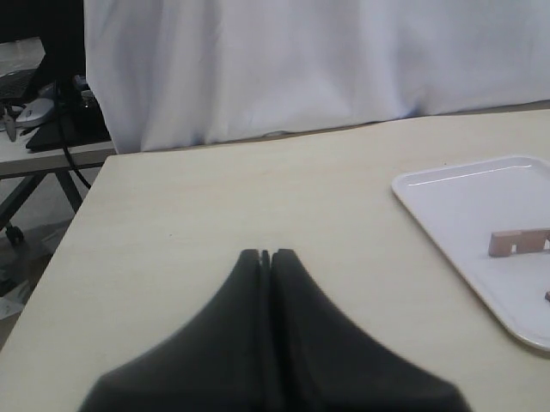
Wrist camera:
[INFO] closer to camera (the spot at pixel (113, 167) vs the spot at pixel (84, 293)): the spot at pixel (84, 293)
[INFO] how much farther the spot at pixel (273, 160) is than the spot at pixel (529, 168): 11.6 centimetres
[INFO] distance camera to the spot at pixel (364, 139): 64.9 centimetres
[INFO] the spot at pixel (14, 262) distance to camera: 152.3 centimetres
[INFO] the spot at pixel (270, 103) distance from lens: 66.8 centimetres
[INFO] the spot at pixel (270, 103) / the spot at pixel (14, 262) distance: 131.7 centimetres
